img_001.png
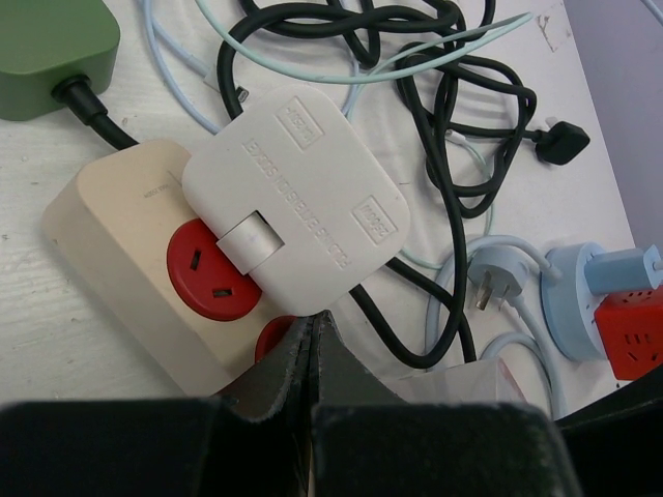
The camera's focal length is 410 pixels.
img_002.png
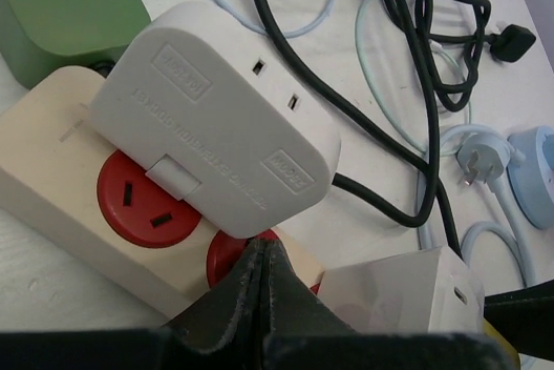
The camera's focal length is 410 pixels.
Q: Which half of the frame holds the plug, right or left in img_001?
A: Right
